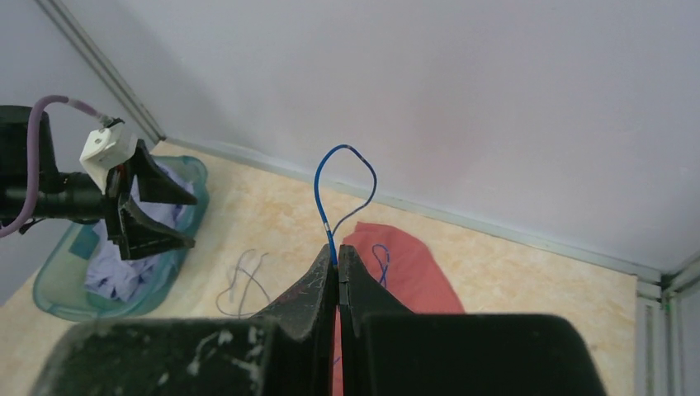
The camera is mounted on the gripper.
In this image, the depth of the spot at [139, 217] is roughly 0.418 m.
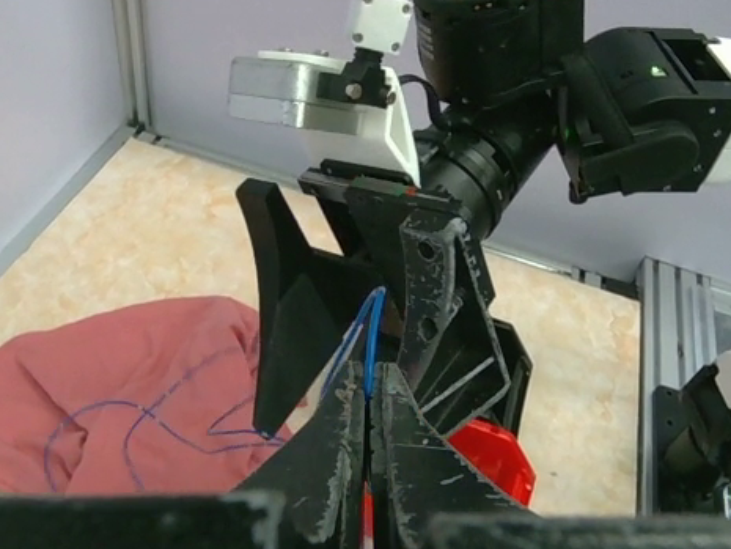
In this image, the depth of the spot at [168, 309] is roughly 0.731 m.
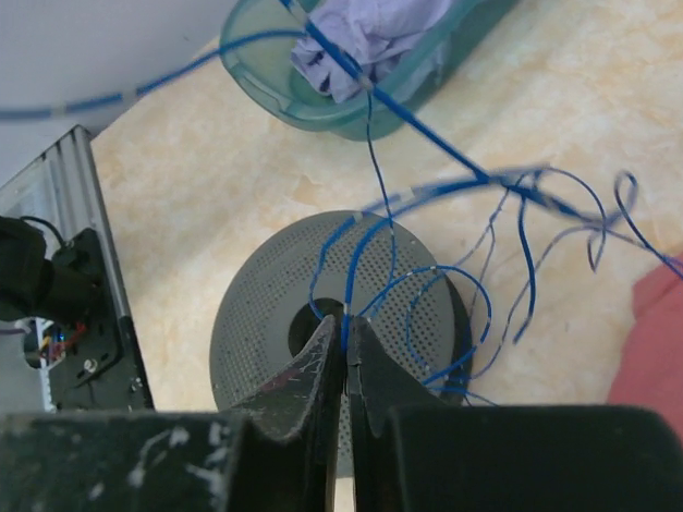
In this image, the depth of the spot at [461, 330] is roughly 0.326 m.
